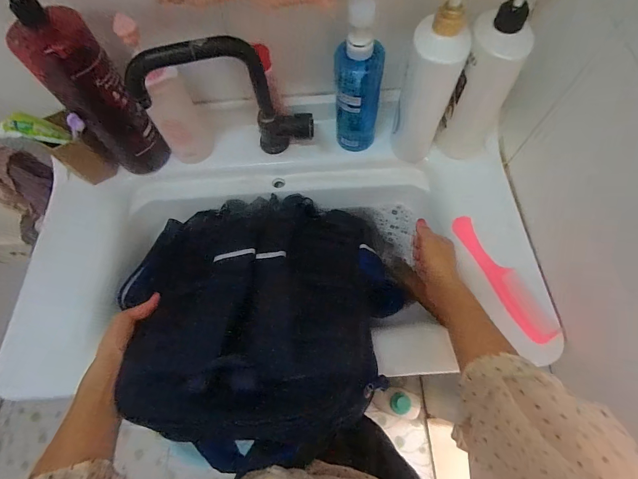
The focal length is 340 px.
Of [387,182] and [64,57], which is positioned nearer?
[64,57]

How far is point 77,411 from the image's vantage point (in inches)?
14.06

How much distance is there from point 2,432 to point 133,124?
1.449 m

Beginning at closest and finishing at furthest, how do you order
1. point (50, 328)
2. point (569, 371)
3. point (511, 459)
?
1. point (511, 459)
2. point (569, 371)
3. point (50, 328)

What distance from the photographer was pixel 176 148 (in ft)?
1.895

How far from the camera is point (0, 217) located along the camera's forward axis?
1.083 m

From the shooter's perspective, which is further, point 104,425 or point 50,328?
point 50,328

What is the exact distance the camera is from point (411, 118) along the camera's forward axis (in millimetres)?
539

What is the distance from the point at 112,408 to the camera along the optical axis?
37.6 centimetres

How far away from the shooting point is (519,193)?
21.92 inches

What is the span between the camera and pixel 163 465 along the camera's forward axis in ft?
3.858

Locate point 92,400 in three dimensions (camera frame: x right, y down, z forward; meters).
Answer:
(-0.250, 0.177, 0.370)

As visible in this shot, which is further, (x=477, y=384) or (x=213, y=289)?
(x=213, y=289)

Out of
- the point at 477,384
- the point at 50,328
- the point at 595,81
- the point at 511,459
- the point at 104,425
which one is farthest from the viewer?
the point at 50,328

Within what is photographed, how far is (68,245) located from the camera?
1.864 ft

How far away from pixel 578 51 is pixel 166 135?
23.24 inches

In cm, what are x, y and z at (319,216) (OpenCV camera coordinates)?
(0.1, -4.2, 60.2)

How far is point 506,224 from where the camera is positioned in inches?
21.45

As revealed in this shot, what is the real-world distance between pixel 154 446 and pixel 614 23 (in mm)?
1632

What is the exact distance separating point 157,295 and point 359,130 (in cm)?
42.5

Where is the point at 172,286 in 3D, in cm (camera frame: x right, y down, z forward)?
(-21.8, 6.9, 49.9)

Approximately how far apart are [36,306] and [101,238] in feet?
0.461

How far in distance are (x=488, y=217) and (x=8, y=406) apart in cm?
173.4
